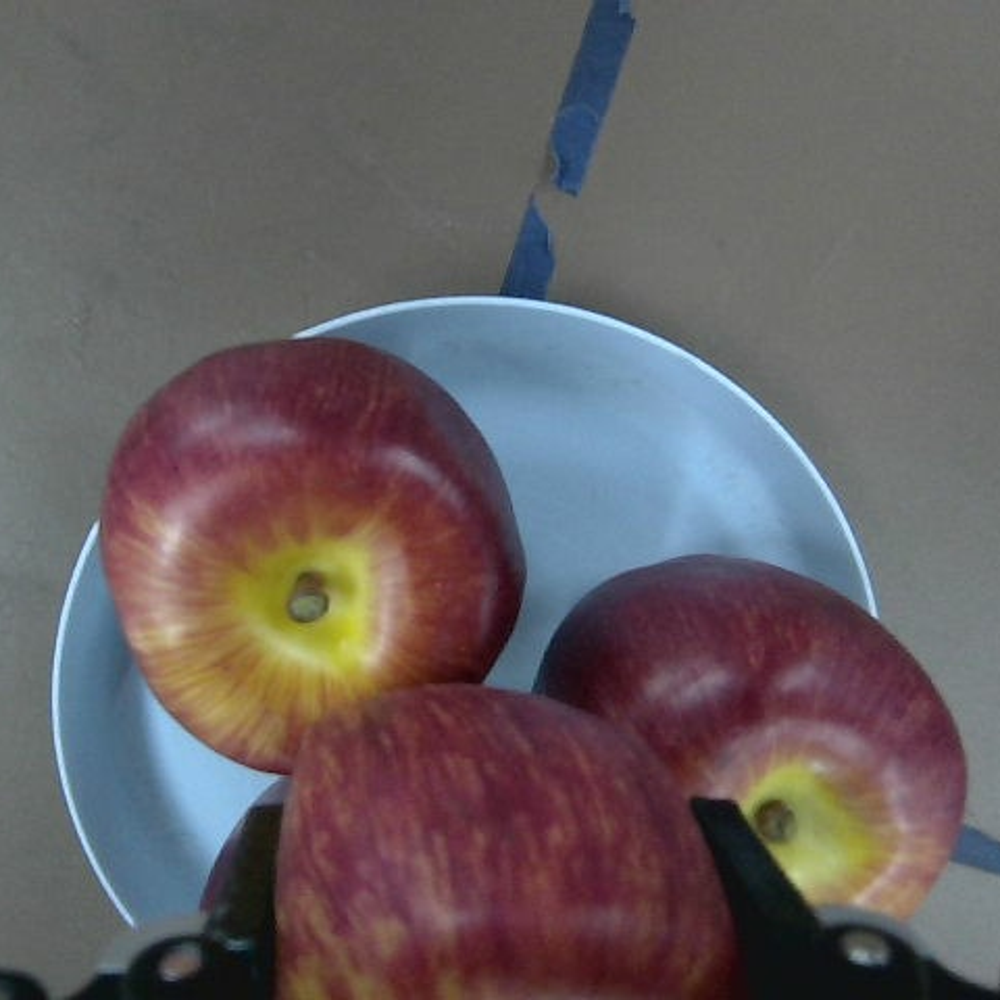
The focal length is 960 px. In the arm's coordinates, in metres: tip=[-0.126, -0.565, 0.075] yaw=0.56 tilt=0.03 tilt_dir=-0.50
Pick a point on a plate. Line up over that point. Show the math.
Plate: at (638, 459)
Where the gripper would land: (465, 705)
Error right in the image: about 0.039 m
Error up in the image: about 0.060 m
Image right, in the arm's axes = (cos(yaw), sin(yaw)) = (cos(0.56), sin(0.56)) = (0.847, 0.531)
Image up, in the arm's axes = (-sin(yaw), cos(yaw)) = (-0.531, 0.847)
Move = error right * image right + error up * image up = 0.039 * (0.847, 0.531) + 0.060 * (-0.531, 0.847) = (0.001, 0.072) m
Goal = tip + move = (-0.126, -0.565) + (0.001, 0.072) = (-0.125, -0.493) m
Length of the move = sqrt(0.001^2 + 0.072^2) = 0.072 m
Lined up to begin with (within 0.02 m)? 0.072 >= 0.02, so no
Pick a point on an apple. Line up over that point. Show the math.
Apple: at (311, 542)
Where the gripper would land: (465, 705)
Error right in the image: about -0.029 m
Error up in the image: about 0.052 m
Image right, in the arm's axes = (cos(yaw), sin(yaw)) = (cos(0.56), sin(0.56)) = (0.847, 0.531)
Image up, in the arm's axes = (-sin(yaw), cos(yaw)) = (-0.531, 0.847)
Move = error right * image right + error up * image up = -0.029 * (0.847, 0.531) + 0.052 * (-0.531, 0.847) = (-0.052, 0.029) m
Goal = tip + move = (-0.126, -0.565) + (-0.052, 0.029) = (-0.178, -0.536) m
Length of the move = sqrt((-0.052)^2 + 0.029^2) = 0.060 m
Lined up to begin with (within 0.02 m)? 0.060 >= 0.02, so no
